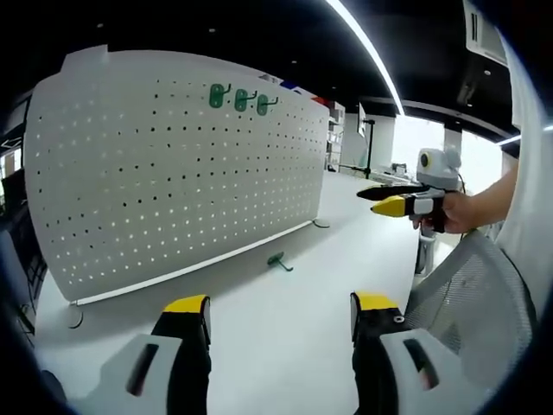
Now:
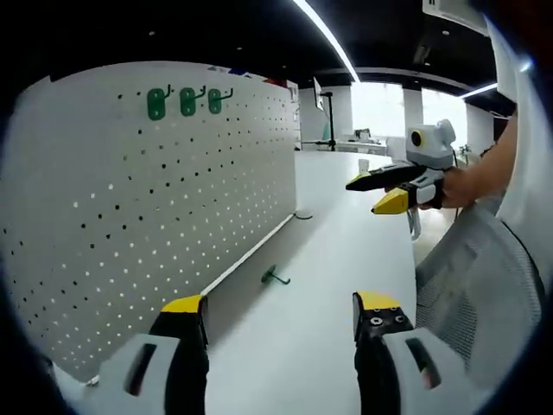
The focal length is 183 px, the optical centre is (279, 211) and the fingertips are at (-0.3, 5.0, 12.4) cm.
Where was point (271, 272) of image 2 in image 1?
[278, 258]
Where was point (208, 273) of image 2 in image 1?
[214, 254]
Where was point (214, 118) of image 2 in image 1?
[260, 118]
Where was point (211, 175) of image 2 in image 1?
[248, 163]
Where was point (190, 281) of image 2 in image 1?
[196, 257]
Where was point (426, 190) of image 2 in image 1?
[423, 202]
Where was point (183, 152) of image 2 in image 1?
[230, 139]
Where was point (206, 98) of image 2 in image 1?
[256, 101]
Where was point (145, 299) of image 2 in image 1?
[153, 261]
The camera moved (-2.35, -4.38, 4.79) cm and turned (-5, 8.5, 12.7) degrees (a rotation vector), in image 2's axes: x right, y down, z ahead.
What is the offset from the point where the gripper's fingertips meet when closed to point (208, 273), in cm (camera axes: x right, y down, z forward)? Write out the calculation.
In image 1: (214, 254)
Lens distortion: too large to triangulate
Depth by eye ≈ 29.9 cm
Right of the camera ≈ -12.7 cm
Down from the camera ≈ 11.2 cm
From the fingertips = (right, down, depth) - fingertips = (-12.7, 11.2, 29.9) - (-0.3, 5.0, 12.4) = (-12.4, 6.2, 17.5) cm
Would the fingertips close on that exact spot? no
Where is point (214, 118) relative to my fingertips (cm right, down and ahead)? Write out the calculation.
In image 1: (260, 118)
Lens distortion: too large to triangulate
Depth by eye ≈ 25.2 cm
Right of the camera ≈ -10.2 cm
Down from the camera ≈ -14.9 cm
From the fingertips = (right, down, depth) - fingertips = (-10.2, -14.9, 25.2) - (-0.3, 5.0, 12.4) = (-9.9, -19.9, 12.8) cm
Would the fingertips close on that exact spot? no
